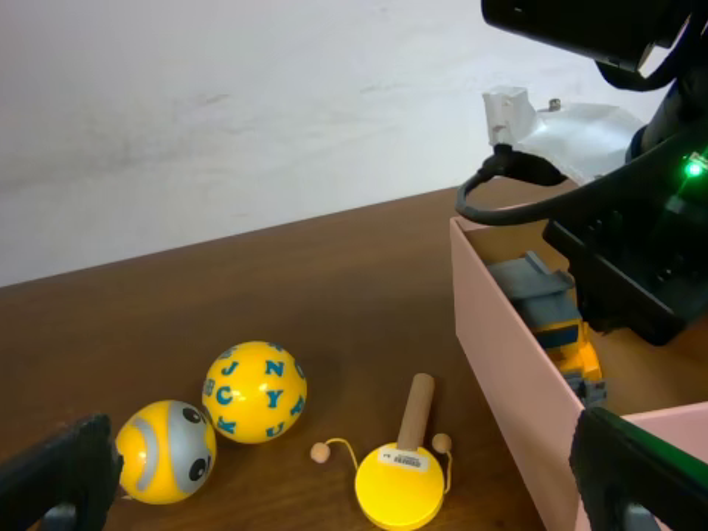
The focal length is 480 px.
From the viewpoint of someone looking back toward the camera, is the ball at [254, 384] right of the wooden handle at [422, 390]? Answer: yes
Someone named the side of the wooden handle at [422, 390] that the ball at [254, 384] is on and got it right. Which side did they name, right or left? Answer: left
